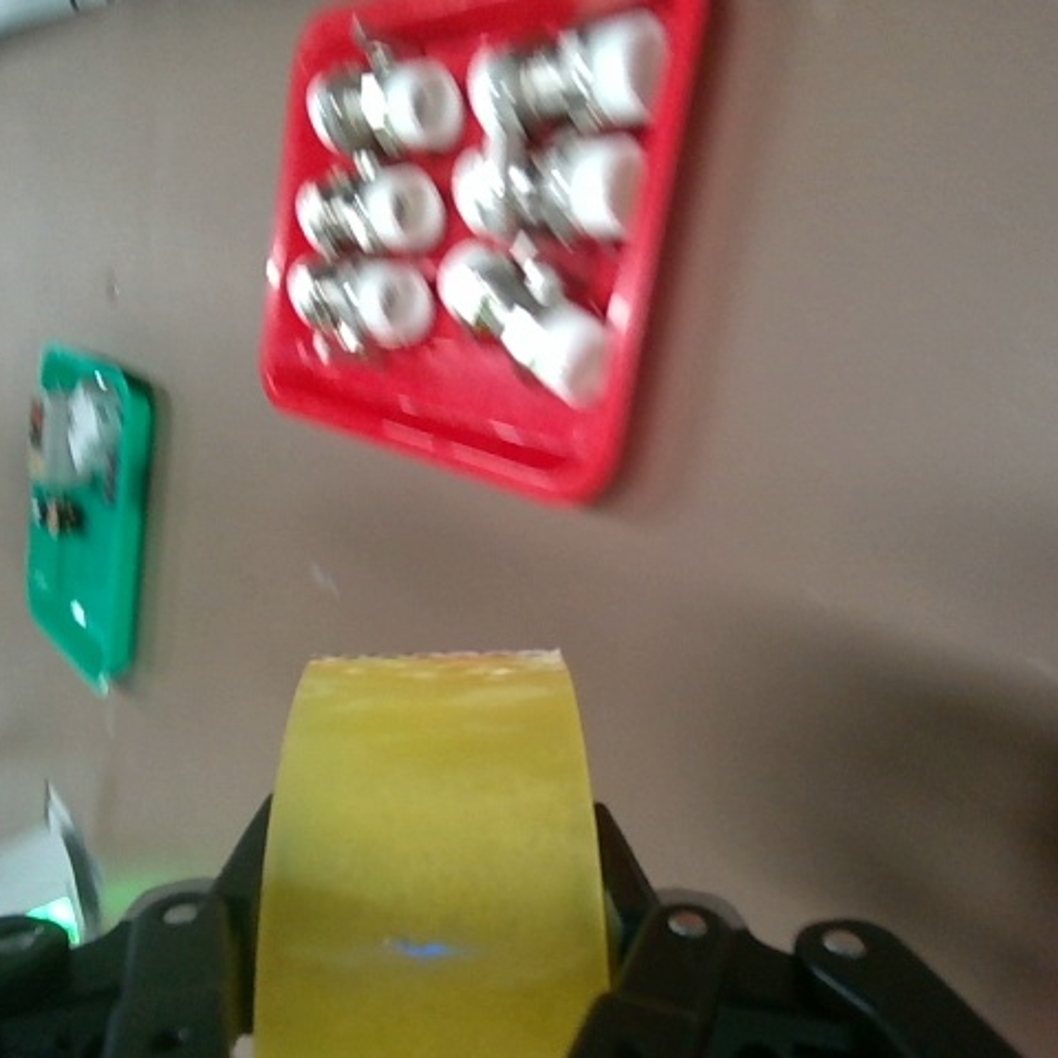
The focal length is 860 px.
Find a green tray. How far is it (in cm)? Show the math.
Pixel: (84, 571)
Edge pixels: (73, 666), (98, 357)
Size in the image = √((98 - 73)² + (666 - 357)²) = 310 px
Real size ≈ 33.7 cm
Distance from the camera = focal length × real size / size in the image = 860 × 33.7 / 310 = 93.5 cm
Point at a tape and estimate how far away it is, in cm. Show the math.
Pixel: (433, 920)
Edge pixels: (265, 855), (598, 855)
Size in the image = 598 - 265 = 333 px
Real size ≈ 5.0 cm
Distance from the camera = focal length × real size / size in the image = 860 × 5.0 / 333 = 12.9 cm
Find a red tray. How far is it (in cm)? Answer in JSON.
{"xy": [450, 402], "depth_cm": 51.4}
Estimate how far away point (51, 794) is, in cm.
109.6
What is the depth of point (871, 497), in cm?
34.7
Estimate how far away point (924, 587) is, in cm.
33.4
